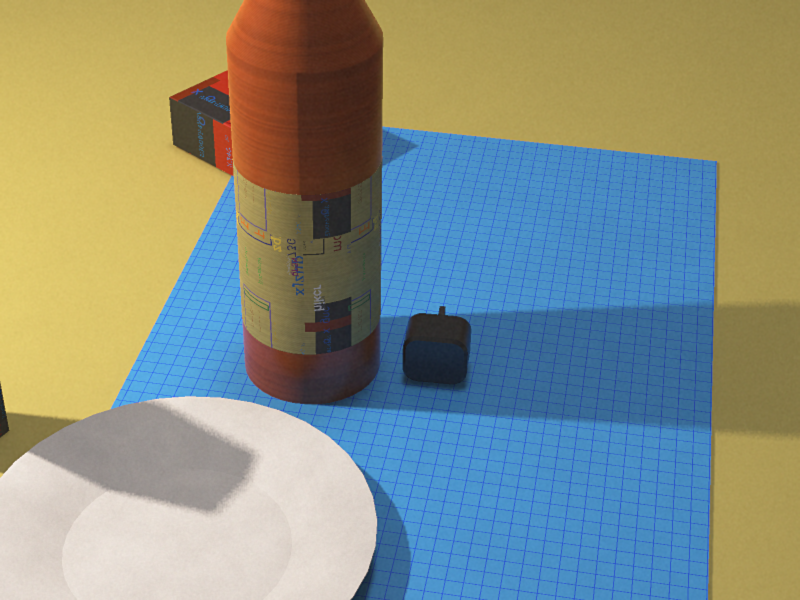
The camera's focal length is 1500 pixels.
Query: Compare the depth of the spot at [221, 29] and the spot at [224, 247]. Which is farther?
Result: the spot at [221, 29]
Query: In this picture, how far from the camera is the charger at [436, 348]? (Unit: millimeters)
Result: 942 millimetres
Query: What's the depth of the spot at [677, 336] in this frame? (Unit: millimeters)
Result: 1005 millimetres
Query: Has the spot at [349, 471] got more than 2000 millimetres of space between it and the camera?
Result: no
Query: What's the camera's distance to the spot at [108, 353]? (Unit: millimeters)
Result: 984 millimetres
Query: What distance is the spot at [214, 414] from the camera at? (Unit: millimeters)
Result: 908 millimetres
